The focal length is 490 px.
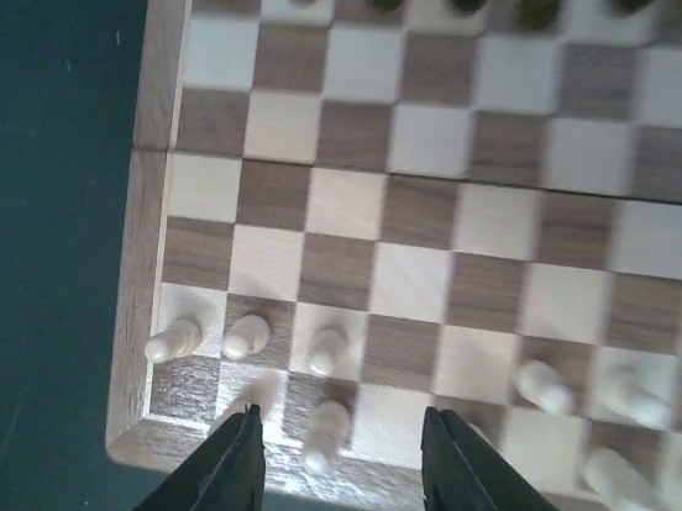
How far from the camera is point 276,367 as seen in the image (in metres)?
0.21

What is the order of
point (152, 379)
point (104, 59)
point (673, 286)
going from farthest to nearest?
1. point (104, 59)
2. point (152, 379)
3. point (673, 286)

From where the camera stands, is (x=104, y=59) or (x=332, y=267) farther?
(x=104, y=59)

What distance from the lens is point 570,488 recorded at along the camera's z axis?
194 millimetres

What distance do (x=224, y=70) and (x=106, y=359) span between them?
0.502ft

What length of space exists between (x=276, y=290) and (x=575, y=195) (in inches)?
4.97

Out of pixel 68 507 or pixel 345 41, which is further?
pixel 68 507

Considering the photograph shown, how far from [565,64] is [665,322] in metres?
0.11

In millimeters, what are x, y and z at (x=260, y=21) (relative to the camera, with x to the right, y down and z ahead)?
(-34, -98, 204)

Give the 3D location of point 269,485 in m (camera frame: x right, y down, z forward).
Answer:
(-0.031, 0.101, 0.209)

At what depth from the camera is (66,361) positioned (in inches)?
9.58

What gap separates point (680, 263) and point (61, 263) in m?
0.28

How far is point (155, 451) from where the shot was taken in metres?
0.21

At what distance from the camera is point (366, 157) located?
0.20m

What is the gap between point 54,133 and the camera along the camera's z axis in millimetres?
241

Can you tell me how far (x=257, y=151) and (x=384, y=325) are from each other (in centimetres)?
9.1

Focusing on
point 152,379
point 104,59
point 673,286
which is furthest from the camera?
point 104,59

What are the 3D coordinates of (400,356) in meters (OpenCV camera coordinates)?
(0.025, 0.042, 0.200)

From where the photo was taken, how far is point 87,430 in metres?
0.24

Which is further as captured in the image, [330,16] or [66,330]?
[66,330]

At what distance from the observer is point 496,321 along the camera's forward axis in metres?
0.20

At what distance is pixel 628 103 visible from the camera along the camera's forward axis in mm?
189

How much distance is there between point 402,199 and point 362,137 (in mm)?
30
